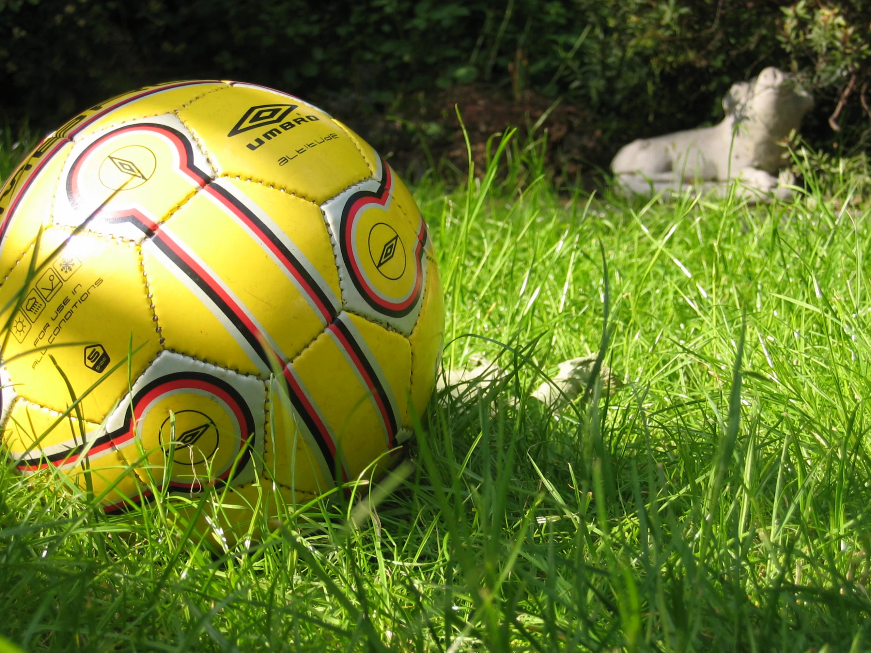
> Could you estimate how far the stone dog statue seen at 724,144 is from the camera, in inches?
88.5
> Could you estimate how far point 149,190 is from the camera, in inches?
36.1
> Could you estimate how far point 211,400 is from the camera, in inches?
35.6
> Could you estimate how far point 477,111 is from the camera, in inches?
99.0
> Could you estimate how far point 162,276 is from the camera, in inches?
35.4
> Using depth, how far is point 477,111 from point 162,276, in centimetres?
169.5
